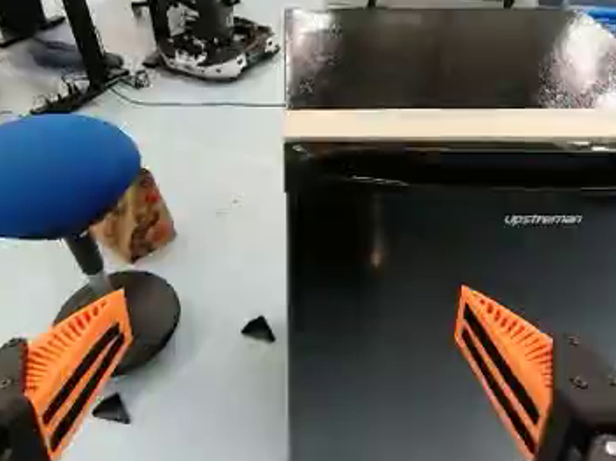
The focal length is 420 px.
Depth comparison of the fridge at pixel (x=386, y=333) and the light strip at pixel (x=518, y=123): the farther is the fridge.
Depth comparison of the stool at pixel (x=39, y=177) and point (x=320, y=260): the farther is the stool at pixel (x=39, y=177).
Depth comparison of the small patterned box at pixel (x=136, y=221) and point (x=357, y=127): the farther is the small patterned box at pixel (x=136, y=221).
